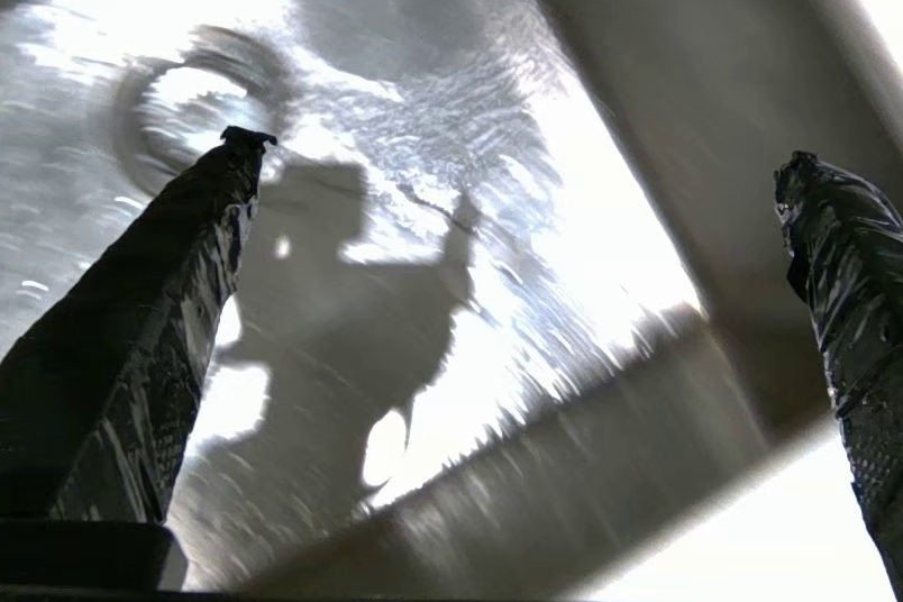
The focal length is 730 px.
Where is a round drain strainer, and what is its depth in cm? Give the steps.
Pixel: (183, 100)
Opposite edges: (117, 140), (280, 62)
Size in the image = √((280 − 117)² + (140 − 62)²) = 181 px
True size ≈ 10.9 cm
Distance from the camera = focal length × true size / size in the image = 730 × 10.9 / 181 = 44.0 cm
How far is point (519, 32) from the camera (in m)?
0.48
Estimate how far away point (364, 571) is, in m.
0.43
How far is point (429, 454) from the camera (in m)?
0.45
